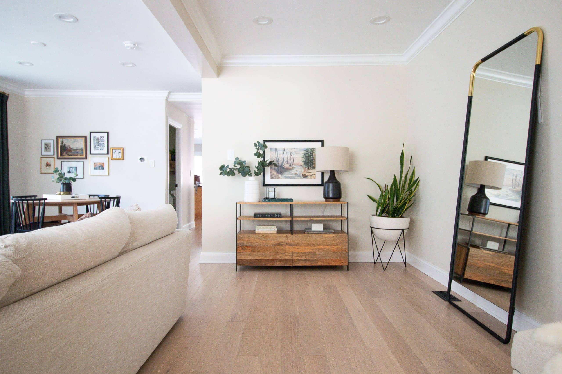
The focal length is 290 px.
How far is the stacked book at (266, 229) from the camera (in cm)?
330.3
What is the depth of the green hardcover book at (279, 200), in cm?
337.1
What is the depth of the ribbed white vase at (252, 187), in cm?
339.3
